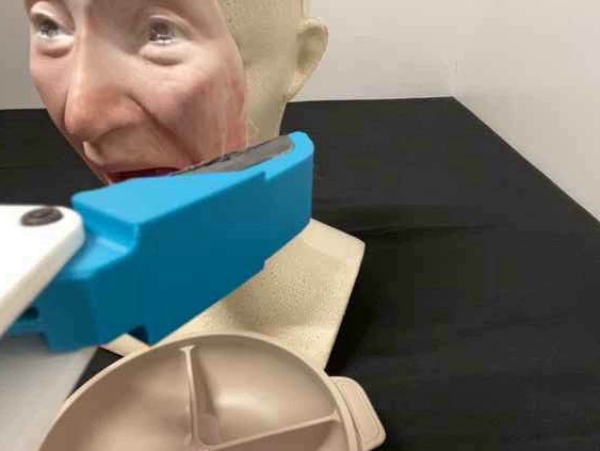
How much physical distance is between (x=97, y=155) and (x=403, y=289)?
0.296 meters

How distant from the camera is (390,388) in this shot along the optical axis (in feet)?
1.110

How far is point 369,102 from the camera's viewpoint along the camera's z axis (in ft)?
2.974

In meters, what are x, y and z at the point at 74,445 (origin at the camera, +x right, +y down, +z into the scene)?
(-0.132, 0.129, 0.281)

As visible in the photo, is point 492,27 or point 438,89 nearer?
point 492,27

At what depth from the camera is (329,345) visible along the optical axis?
1.113ft

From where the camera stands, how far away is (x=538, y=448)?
0.975 feet

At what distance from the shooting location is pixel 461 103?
2.908 ft

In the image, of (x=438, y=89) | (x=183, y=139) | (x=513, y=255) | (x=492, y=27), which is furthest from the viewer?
(x=438, y=89)

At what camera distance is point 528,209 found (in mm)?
541

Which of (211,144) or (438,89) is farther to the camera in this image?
(438,89)

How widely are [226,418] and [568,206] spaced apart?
18.24 inches

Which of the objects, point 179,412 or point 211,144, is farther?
point 179,412

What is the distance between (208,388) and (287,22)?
0.245m

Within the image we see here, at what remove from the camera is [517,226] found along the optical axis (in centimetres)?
51.3

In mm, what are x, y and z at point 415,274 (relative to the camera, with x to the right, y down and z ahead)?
(113, 48, 447)

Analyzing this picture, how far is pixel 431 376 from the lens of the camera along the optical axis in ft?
1.134

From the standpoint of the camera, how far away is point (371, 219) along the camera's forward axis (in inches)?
21.19

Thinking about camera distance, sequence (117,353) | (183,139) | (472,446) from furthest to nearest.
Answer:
(117,353), (472,446), (183,139)

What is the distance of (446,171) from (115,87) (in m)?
0.510

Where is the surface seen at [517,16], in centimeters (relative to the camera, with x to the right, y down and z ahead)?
(33.1, -31.8, 68.5)

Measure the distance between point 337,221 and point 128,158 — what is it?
1.081ft

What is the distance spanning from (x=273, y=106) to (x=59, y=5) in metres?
0.120
